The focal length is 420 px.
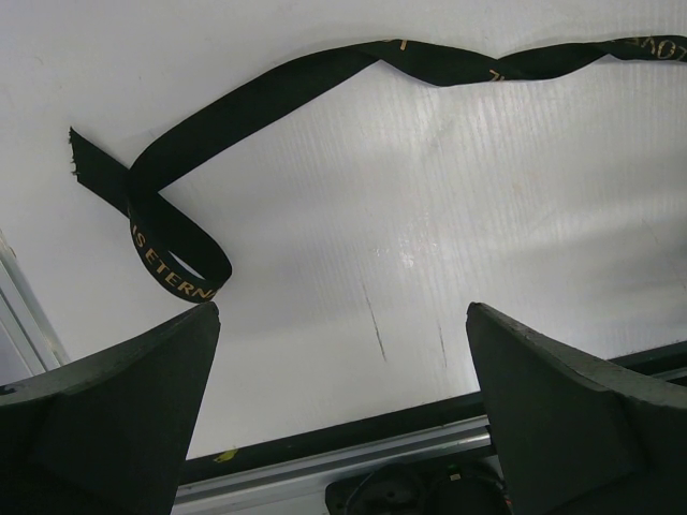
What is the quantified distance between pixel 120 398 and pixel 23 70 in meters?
0.23

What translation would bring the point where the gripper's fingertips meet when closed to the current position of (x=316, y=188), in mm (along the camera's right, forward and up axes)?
(-16, 102, 62)

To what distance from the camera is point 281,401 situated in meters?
0.30

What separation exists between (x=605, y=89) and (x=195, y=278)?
256mm

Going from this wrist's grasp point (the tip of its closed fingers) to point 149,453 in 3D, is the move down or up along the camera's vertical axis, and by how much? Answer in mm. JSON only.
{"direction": "down", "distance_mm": 27}

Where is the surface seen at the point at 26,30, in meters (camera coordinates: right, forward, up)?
(-0.170, 0.222, 0.124)

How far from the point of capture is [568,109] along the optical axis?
0.24 m

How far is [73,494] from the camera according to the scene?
73 mm

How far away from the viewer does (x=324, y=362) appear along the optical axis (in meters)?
0.29

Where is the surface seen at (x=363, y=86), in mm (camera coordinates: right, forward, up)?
(10, 234, 99)

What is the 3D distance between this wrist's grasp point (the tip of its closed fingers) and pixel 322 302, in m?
0.13

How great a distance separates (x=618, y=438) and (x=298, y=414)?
0.871 feet

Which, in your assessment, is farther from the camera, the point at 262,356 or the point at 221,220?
the point at 262,356

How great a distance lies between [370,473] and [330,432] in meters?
0.05

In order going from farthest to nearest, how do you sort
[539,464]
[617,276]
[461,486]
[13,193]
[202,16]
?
[461,486]
[617,276]
[13,193]
[202,16]
[539,464]

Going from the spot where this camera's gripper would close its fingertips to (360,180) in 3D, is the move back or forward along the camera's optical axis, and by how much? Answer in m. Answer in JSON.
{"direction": "forward", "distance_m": 0.101}

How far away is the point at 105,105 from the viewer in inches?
9.22

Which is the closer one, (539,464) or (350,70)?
(539,464)

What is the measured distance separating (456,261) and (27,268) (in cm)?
27.4

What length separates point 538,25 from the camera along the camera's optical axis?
0.23 m

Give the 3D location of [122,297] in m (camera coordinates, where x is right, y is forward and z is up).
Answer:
(-0.146, 0.274, -0.022)

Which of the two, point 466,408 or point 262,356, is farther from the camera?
point 466,408

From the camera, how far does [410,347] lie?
289 mm

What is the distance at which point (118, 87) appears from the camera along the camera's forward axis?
231mm

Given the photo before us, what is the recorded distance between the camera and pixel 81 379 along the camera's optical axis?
8.0 cm

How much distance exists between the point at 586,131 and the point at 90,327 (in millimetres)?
337

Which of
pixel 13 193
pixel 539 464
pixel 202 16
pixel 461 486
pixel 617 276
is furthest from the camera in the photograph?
pixel 461 486
